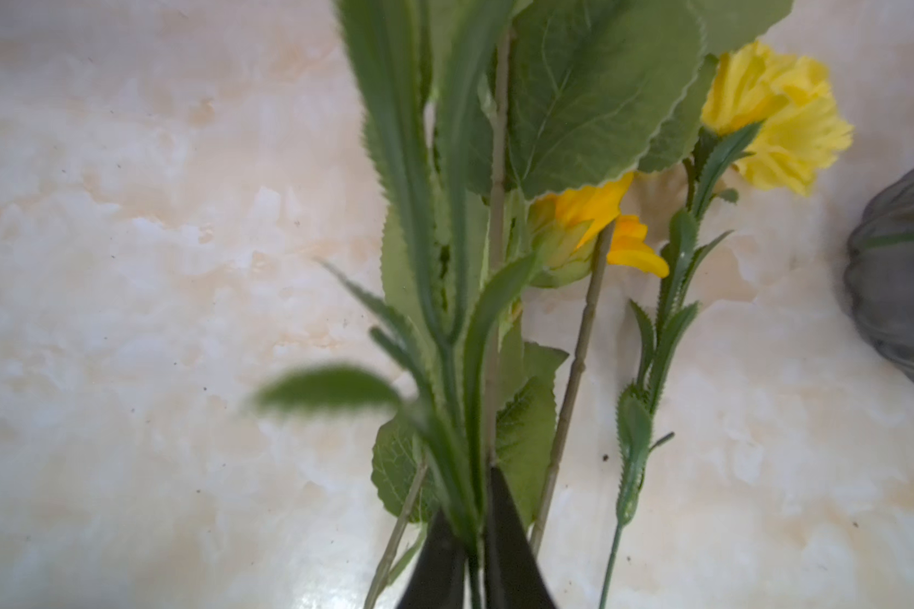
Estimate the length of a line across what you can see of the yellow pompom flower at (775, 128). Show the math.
Actual size ≈ 5.5 cm
Opposite edges: (756, 186), (800, 56)
Size in pixels = sqrt((800 - 756)^2 + (186 - 56)^2) = 137 px
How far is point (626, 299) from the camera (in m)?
0.17
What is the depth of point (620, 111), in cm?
9.0
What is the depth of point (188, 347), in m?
0.17
